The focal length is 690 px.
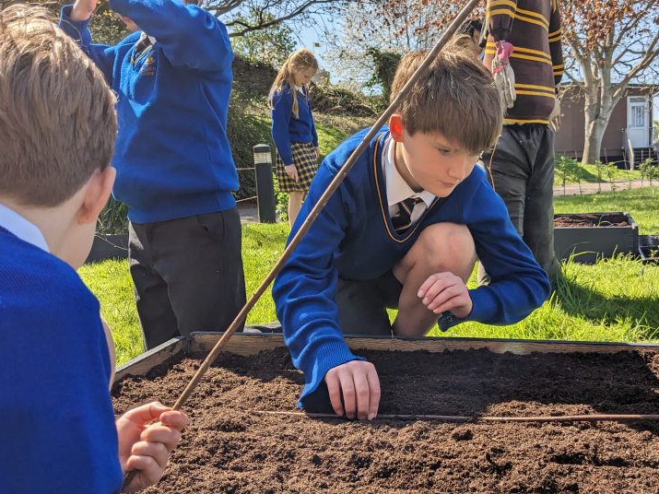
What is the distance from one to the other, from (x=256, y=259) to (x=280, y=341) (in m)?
3.09

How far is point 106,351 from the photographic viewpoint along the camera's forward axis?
1005 mm

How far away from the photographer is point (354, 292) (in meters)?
2.81

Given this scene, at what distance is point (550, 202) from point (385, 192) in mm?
2003

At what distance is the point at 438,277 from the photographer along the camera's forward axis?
2.15 m

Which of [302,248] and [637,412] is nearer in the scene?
[637,412]

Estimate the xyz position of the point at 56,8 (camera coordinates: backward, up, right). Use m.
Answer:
(-11.20, 3.76, -4.30)

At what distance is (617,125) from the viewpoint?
45303mm

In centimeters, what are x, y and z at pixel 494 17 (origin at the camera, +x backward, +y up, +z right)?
(-329, 111, 80)

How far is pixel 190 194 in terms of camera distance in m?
2.81

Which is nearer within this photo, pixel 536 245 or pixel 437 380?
pixel 437 380

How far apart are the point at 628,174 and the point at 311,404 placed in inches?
758

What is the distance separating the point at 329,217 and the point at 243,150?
452 inches

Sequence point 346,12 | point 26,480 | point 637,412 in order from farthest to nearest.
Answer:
point 346,12, point 637,412, point 26,480

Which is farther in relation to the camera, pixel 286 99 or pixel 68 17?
pixel 286 99

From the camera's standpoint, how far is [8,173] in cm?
95

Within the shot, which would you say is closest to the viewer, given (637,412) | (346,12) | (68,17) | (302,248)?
(637,412)

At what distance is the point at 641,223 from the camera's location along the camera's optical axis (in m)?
7.65

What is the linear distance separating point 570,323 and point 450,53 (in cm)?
176

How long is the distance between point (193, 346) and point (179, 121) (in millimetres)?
882

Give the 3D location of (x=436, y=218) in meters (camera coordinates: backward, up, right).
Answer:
(-2.44, 0.10, 0.38)

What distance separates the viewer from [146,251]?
2944mm

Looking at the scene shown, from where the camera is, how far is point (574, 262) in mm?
5282
